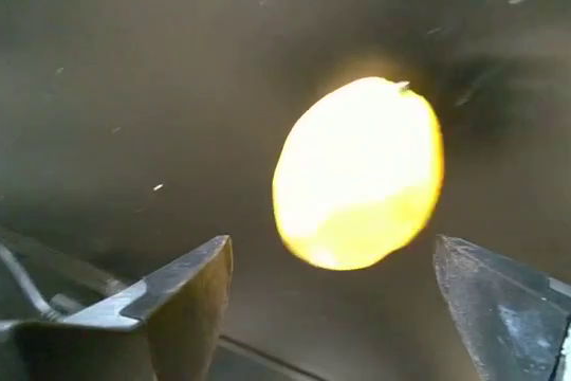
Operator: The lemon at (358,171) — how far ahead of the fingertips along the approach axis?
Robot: Approximately 1.3 centimetres.
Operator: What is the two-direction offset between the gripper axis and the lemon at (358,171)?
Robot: Right by 0.7 centimetres, then up by 2.2 centimetres.
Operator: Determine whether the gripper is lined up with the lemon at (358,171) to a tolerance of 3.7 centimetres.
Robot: yep
